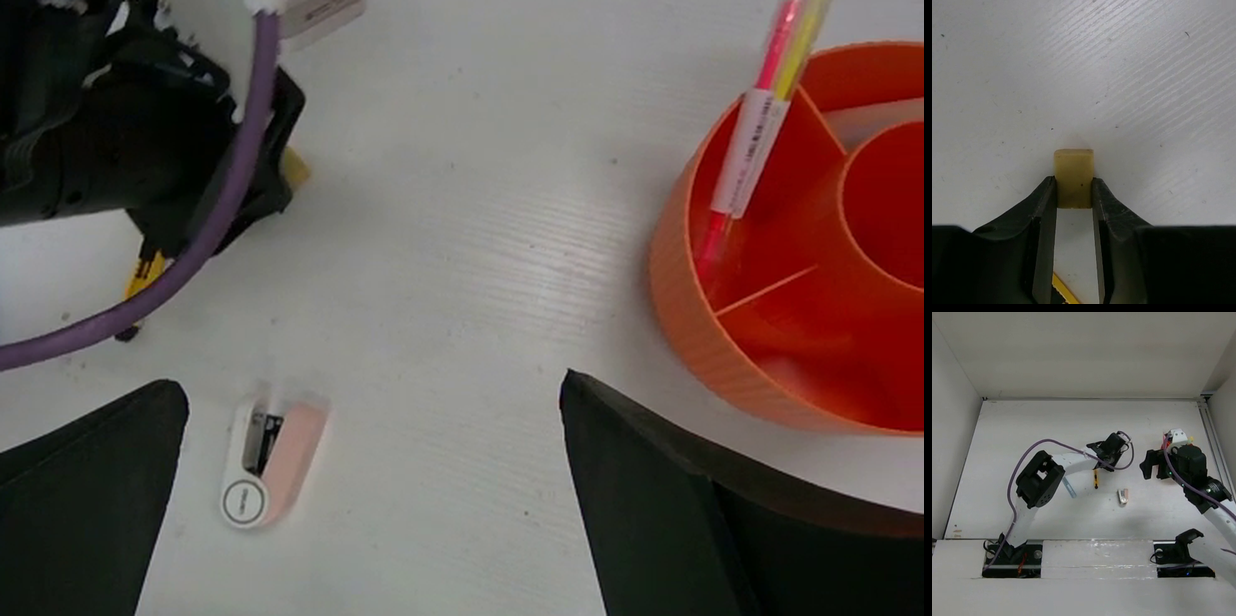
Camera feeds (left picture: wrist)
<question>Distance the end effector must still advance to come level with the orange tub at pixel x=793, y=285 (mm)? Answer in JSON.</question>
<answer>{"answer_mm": 86}</answer>
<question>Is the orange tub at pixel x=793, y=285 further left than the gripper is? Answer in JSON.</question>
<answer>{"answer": false}</answer>
